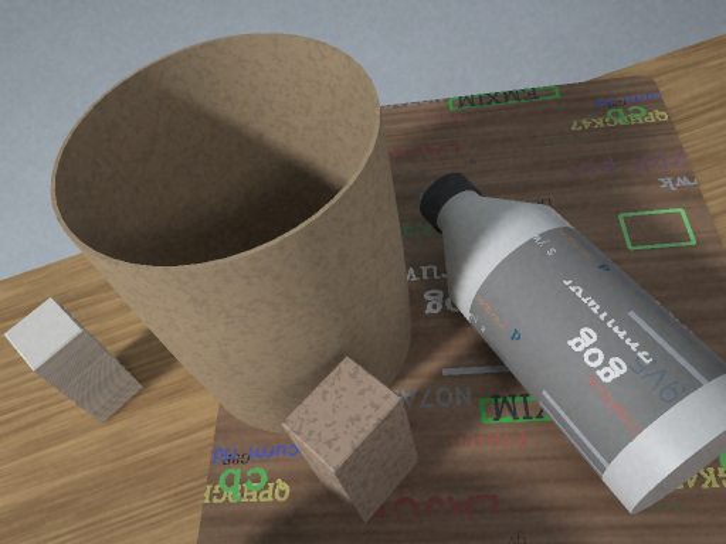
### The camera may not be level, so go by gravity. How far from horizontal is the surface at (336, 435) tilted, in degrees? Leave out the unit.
0

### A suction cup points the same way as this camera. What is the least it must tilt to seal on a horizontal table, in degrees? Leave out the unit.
37

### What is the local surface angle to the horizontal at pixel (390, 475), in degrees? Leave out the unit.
90

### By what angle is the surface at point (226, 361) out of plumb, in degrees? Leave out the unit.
1

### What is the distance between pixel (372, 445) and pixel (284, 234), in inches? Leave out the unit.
3

